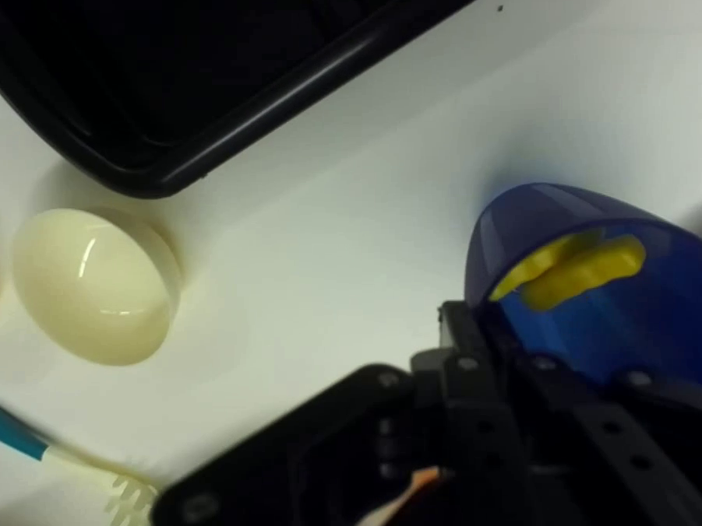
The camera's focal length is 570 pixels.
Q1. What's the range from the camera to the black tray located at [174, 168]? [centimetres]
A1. Estimated at 23.7 cm.

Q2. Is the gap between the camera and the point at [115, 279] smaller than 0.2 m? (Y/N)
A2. N

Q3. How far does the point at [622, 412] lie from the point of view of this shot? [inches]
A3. Estimated at 4.0 in.

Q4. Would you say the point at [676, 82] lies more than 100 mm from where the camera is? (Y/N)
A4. Y

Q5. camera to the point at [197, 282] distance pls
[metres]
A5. About 0.293 m from the camera.

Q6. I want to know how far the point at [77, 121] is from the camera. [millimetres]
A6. Close to 245 mm.

